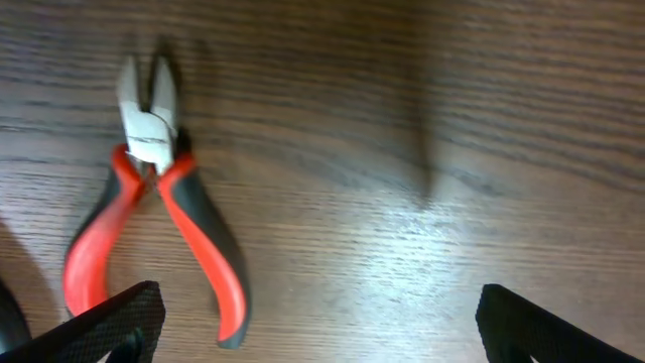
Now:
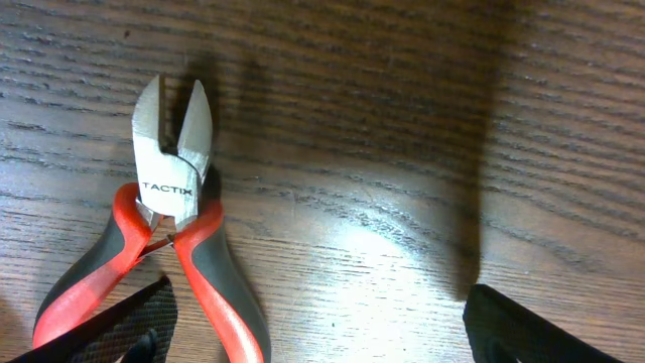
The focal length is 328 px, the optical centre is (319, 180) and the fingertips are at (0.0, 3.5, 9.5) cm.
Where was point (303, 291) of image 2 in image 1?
[273, 228]
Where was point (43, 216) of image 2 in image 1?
[54, 176]
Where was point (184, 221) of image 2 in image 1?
[165, 167]
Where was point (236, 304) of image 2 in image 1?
[212, 234]
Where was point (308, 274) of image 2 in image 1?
[274, 212]
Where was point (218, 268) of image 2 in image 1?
[193, 204]
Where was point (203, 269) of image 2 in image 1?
[183, 206]
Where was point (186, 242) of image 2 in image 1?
[167, 182]
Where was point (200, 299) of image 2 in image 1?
[185, 235]
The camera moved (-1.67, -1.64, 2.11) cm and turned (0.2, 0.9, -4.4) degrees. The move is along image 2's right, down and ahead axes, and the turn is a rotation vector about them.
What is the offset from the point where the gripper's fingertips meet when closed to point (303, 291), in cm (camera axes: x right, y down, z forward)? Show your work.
In image 1: (273, 228)
Lens distortion: small
Corrected for the turn = (273, 228) rotated by (-0.2, -0.9, 4.4) degrees = (264, 225)
Shift in y = 225 − 291 = -66 px
Pixels from centre = 225 − 180 = 45 px
Depth = (focal length × move down − pixels from centre × move ahead) / shift = (328 × (-1.64) − 45 × 2.11) / (-66) = (-537.92 − 94.95) / (-66) = -632.87 / (-66) = 9.6 cm
Right of the camera = (x − centre x) × depth / focal length = (303 − 319) × 9.6 / 328 = -0.5 cm
Down from the camera = (y − centre y) × depth / focal length = (291 − 180) × 9.6 / 328 = 3.2 cm
Offset = (right, down, depth) − fingertips = (-0.5, 3.2, 9.6) − (0.0, 3.5, 9.5) = (-0.5, -0.3, 0.1) cm
Between the fingers? yes
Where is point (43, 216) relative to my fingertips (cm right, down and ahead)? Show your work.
In image 1: (54, 176)
Lens distortion: small
Corrected for the turn = (54, 176) rotated by (-0.2, -0.9, 4.4) degrees = (46, 156)
Shift in y = 156 − 216 = -60 px
Pixels from centre = 156 − 180 = -24 px
Depth = (focal length × move down − pixels from centre × move ahead) / shift = (328 × (-1.64) − (-24) × 2.11) / (-60) = (-537.92 − (-50.64)) / (-60) = -487.28 / (-60) = 8.1 cm
Right of the camera = (x − centre x) × depth / focal length = (43 − 319) × 8.1 / 328 = -6.8 cm
Down from the camera = (y − centre y) × depth / focal length = (216 − 180) × 8.1 / 328 = 0.9 cm
Offset = (right, down, depth) − fingertips = (-6.8, 0.9, 8.1) − (0.0, 3.5, 9.5) = (-6.8, -2.6, -1.4) cm
Between the fingers? no
